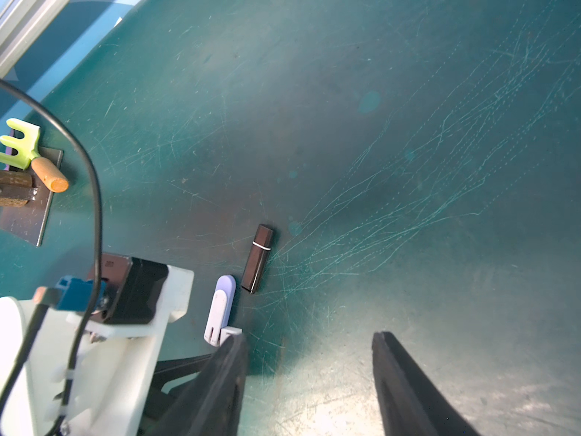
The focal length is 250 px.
Q1. For the next grasp on the dark flash drive, shift left or shift right? Return JSON.
A1. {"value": "left"}

Q2. How far past the fingertips, in the pointing direction, is the dark flash drive, in cm? No need to be exact. Return JSON.
A2. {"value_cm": 12}

